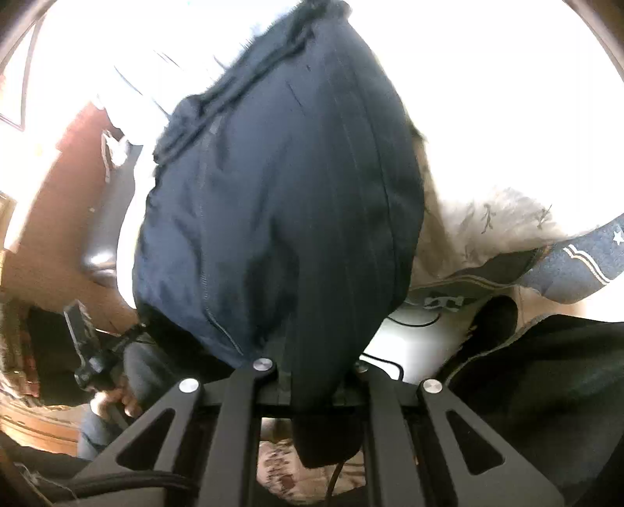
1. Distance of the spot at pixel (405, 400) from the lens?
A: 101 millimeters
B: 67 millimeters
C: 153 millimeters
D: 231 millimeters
B
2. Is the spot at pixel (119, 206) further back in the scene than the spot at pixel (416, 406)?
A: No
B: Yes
B
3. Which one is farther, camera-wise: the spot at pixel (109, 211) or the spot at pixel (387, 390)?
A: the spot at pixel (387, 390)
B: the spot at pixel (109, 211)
B
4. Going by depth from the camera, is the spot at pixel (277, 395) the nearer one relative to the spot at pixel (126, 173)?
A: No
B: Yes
B
